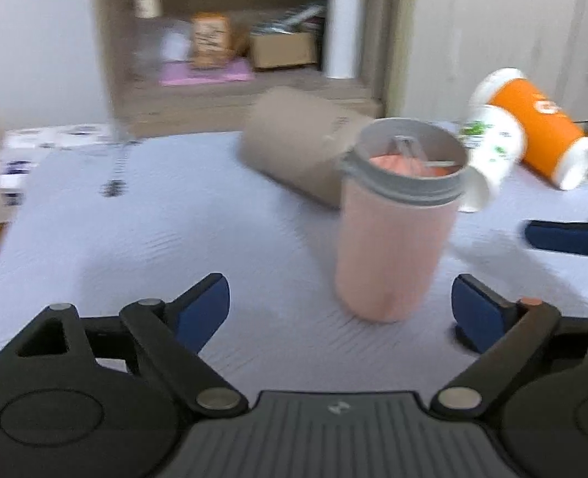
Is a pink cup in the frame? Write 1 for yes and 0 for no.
1
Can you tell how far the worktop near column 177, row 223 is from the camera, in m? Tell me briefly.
I'd say 0.314 m.
